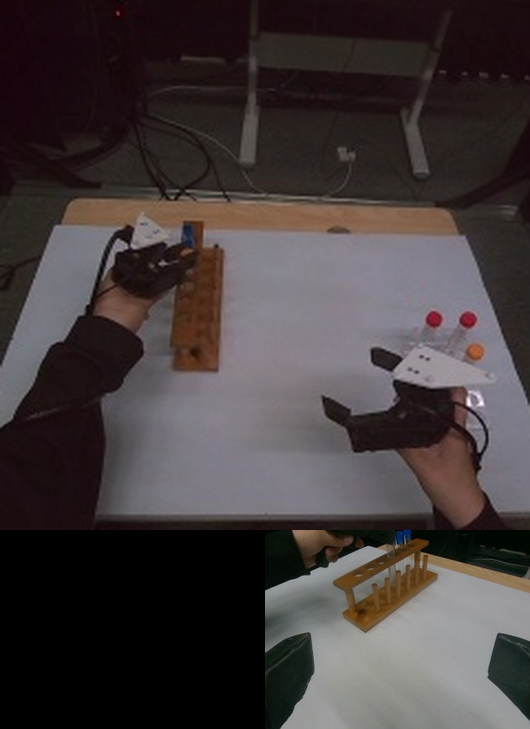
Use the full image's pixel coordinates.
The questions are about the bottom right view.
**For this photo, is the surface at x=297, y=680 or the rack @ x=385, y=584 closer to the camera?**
the surface at x=297, y=680

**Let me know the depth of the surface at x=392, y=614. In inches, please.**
14.1 inches

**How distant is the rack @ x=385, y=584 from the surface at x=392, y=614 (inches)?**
2.5 inches

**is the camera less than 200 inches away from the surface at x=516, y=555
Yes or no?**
yes

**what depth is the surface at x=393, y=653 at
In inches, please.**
11.4 inches

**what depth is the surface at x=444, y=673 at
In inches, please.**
10.4 inches

